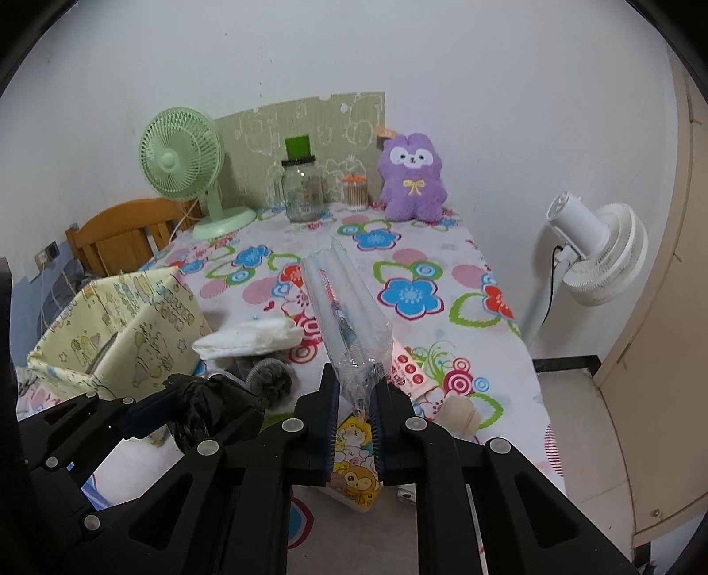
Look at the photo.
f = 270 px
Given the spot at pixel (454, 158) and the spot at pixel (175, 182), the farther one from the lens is the spot at pixel (454, 158).
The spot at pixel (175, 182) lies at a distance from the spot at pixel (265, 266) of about 0.302 meters.
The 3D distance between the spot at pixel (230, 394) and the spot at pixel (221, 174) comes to 0.725 meters.
